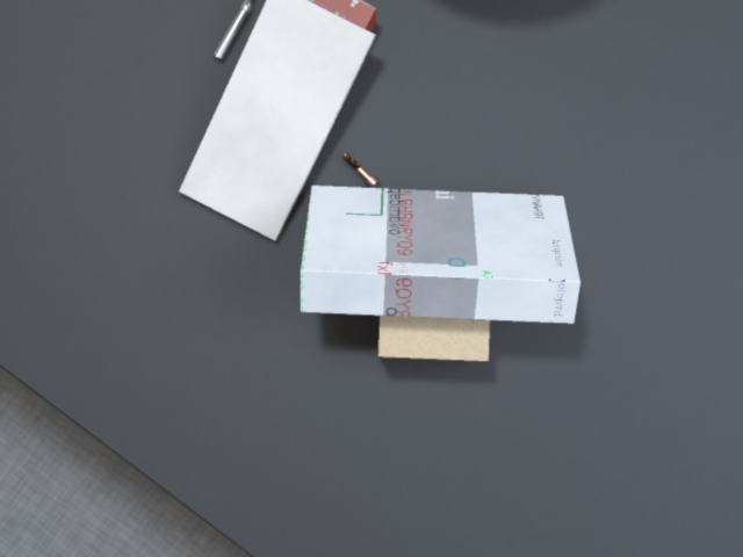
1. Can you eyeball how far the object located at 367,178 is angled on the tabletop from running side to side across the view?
Approximately 45°
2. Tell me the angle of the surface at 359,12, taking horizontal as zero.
Approximately 0°
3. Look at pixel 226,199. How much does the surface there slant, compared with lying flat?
Approximately 15°
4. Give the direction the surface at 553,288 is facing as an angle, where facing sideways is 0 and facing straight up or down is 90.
Approximately 51°
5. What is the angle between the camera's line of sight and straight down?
Approximately 4°
